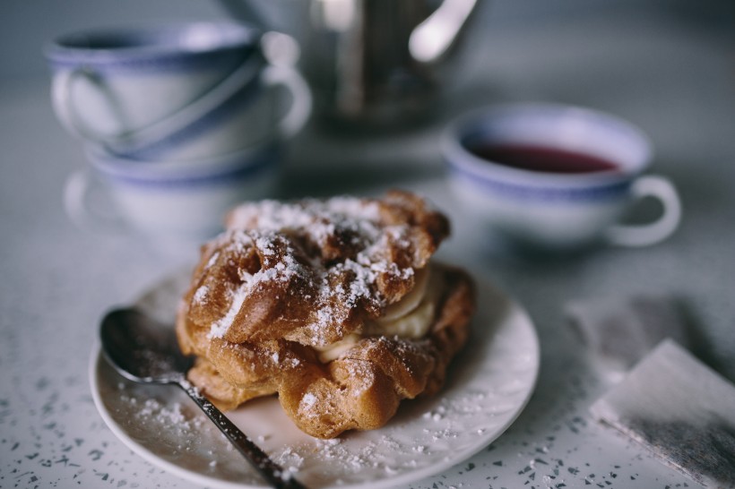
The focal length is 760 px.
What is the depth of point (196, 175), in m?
0.338
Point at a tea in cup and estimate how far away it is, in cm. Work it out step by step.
Pixel: (556, 175)
Edges: (441, 145), (679, 206)
Apparent size = sqrt((679 - 441)**2 + (206 - 145)**2) = 246 px
Actual size ~ 11.1 cm
Distance = focal length * actual size / apparent size = 760 * 11.1 / 246 = 34.3 cm
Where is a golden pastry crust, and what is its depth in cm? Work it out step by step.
Pixel: (322, 307)
Edges: (177, 331), (472, 286)
Apparent size = sqrt((472 - 177)**2 + (331 - 286)**2) = 298 px
Actual size ~ 9.7 cm
Distance = focal length * actual size / apparent size = 760 * 9.7 / 298 = 24.7 cm
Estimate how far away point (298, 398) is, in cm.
24.1
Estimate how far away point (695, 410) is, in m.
0.247
